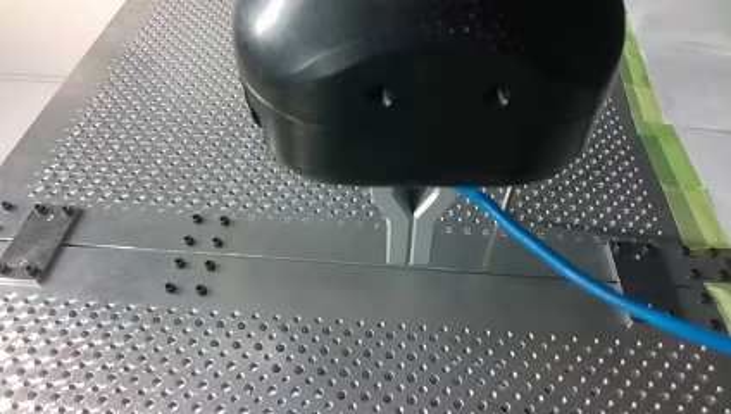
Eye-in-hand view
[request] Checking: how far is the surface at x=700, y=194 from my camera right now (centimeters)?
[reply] 62.1 centimeters
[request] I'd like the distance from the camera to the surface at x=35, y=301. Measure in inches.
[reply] 19.9 inches
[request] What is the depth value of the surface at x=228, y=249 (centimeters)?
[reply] 55.1 centimeters
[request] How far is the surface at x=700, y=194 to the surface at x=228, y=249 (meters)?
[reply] 0.547 meters
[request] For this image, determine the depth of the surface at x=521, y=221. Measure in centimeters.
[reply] 58.7 centimeters
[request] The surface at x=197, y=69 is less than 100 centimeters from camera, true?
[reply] yes
